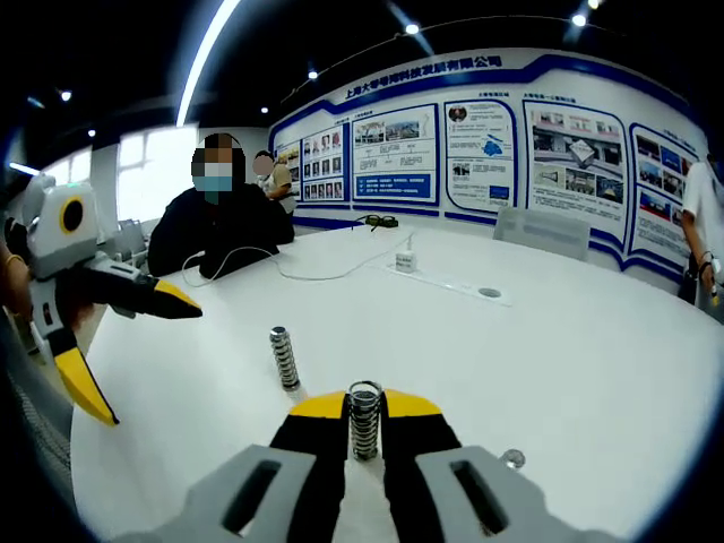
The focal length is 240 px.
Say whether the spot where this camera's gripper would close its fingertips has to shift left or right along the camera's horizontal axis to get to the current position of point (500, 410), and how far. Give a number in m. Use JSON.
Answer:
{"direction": "right", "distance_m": 0.105}

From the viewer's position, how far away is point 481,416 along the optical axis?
0.146 metres

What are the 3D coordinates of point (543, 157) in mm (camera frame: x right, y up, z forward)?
(1423, 981, 1321)

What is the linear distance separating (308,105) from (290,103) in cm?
63.9

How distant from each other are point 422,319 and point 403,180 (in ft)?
7.697

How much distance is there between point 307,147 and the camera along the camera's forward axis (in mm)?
3245

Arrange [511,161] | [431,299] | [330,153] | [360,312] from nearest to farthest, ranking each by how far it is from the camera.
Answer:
1. [360,312]
2. [431,299]
3. [511,161]
4. [330,153]

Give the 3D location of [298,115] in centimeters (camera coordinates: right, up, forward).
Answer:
(-114.6, 276.5, 319.6)

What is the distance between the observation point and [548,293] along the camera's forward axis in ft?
1.175

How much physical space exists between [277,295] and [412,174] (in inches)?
89.31

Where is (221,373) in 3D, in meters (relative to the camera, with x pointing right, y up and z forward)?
(-0.141, -0.091, 0.187)

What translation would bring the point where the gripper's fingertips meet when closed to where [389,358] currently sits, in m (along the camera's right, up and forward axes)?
(0.019, -0.015, 0.099)

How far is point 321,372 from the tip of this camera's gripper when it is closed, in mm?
94

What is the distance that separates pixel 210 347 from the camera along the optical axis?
8.77 inches

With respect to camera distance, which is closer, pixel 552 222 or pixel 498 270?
pixel 498 270

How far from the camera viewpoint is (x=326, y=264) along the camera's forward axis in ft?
1.703

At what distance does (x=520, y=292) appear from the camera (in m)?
0.368

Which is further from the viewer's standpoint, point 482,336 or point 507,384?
point 482,336

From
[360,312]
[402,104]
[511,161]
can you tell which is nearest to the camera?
[360,312]

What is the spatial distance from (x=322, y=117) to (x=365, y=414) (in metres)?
3.719

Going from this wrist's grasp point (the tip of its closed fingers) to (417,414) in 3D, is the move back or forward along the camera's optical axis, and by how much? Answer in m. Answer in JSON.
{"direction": "back", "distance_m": 0.045}

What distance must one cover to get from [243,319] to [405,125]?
8.288 feet

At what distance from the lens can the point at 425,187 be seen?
2191mm

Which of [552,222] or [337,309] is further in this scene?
[552,222]

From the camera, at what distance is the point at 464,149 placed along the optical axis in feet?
5.867

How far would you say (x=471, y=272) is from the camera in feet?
1.552

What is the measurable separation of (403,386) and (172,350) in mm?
265
